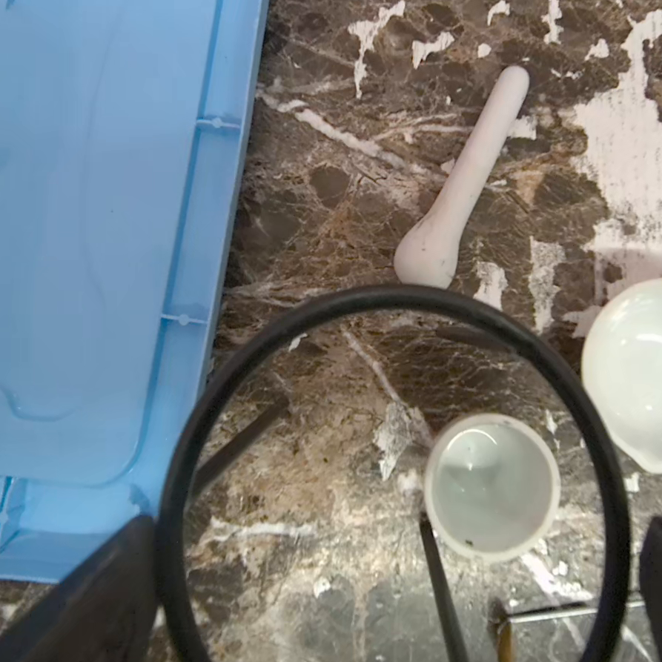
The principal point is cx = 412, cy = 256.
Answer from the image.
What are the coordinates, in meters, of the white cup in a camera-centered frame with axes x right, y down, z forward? (0.033, 0.073, 0.172)
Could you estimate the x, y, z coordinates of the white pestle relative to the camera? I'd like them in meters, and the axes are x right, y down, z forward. (0.027, -0.030, 0.197)
